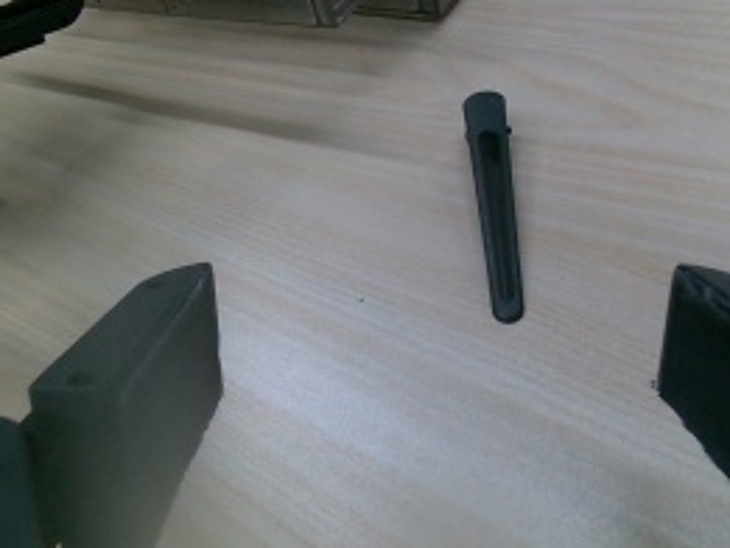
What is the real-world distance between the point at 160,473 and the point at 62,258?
0.169 meters

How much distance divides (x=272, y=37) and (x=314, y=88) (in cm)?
5.1

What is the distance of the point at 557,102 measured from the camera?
0.203m

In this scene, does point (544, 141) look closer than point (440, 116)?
Yes

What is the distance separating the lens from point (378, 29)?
25.7 cm

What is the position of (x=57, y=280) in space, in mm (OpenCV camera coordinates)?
(-106, 2, 213)

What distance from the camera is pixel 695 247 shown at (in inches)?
6.16

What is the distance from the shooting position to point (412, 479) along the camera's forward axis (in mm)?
141

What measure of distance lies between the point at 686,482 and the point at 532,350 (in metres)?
0.044

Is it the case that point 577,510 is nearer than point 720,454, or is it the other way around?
point 720,454

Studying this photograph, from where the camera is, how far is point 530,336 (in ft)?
0.505

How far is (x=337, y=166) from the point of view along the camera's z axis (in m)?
0.212

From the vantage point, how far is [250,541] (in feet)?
0.466

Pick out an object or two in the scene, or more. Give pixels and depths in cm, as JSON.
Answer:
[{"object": "black tapered peg", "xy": [493, 205], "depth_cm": 17.5}]

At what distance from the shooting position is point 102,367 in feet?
0.222

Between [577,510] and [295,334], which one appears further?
[295,334]

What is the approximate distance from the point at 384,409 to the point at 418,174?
82 mm

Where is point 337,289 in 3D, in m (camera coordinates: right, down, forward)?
(-0.008, 0.004, 0.179)
